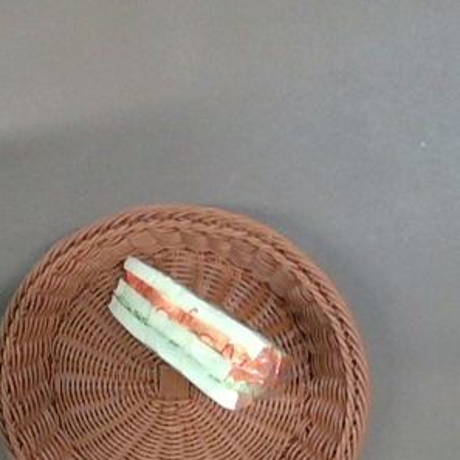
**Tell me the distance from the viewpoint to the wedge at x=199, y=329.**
roughly 40.6 centimeters

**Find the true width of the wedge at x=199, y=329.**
roughly 4.9 centimeters

